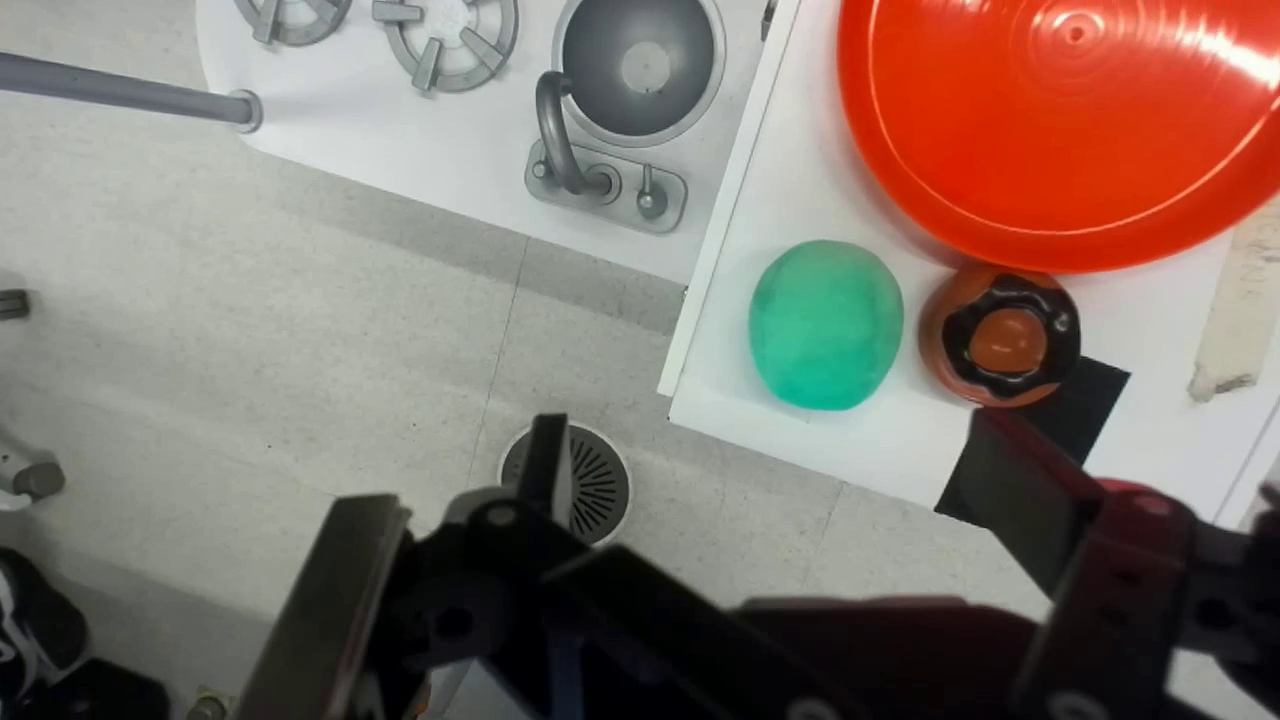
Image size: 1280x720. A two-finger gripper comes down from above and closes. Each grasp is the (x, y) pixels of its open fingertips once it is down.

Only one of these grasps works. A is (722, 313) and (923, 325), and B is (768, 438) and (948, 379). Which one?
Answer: A

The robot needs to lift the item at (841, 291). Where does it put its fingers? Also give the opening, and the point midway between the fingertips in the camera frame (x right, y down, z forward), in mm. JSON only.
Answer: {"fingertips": [[728, 357], [923, 277]], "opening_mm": 85, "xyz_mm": [77, -17, 307]}

